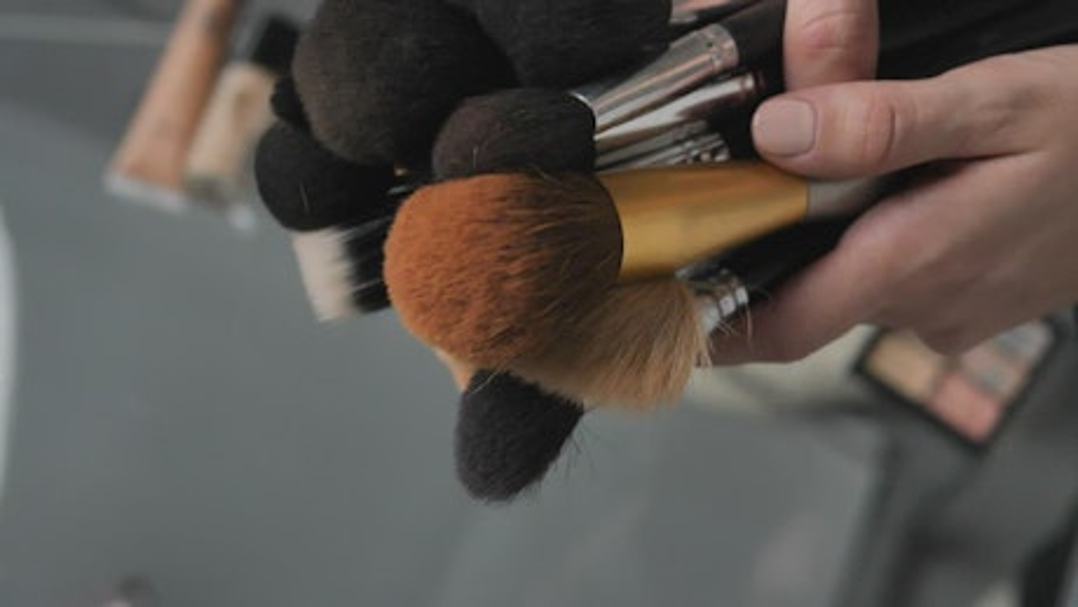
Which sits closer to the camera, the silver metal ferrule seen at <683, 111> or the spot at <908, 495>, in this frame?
the silver metal ferrule seen at <683, 111>

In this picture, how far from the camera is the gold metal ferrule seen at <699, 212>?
Approximately 0.356 m.

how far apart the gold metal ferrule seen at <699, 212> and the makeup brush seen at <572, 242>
Roughly 0.038 m in a straight line.

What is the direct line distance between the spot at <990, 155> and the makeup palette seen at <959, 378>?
Somewhere around 0.229 m.

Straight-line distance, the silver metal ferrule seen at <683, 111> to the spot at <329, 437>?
Roughly 0.284 m in a straight line.

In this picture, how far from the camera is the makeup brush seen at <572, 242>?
0.331 m, roughly.

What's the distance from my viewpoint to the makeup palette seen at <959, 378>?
0.603 m or so.

